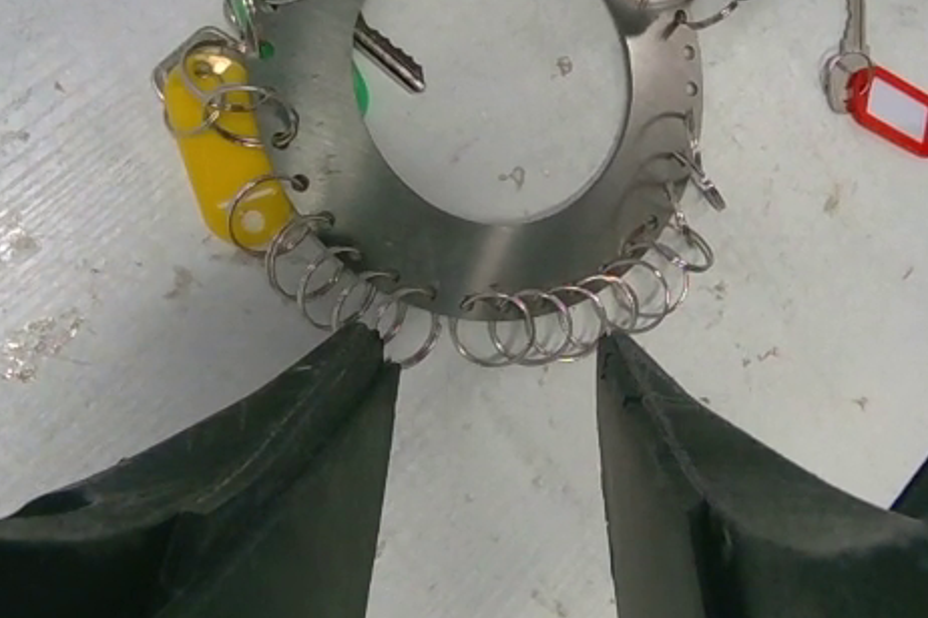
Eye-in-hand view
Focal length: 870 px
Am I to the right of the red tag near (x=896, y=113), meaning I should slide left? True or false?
false

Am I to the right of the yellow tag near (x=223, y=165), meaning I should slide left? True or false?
true

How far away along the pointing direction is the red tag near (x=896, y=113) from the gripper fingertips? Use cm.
Still 15.1 cm.

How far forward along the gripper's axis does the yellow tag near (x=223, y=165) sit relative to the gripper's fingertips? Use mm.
Still 71 mm.

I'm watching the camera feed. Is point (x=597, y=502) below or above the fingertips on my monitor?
In the frame, point (x=597, y=502) is below the fingertips.

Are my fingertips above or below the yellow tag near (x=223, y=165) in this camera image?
In the camera image, the fingertips are below the yellow tag near (x=223, y=165).

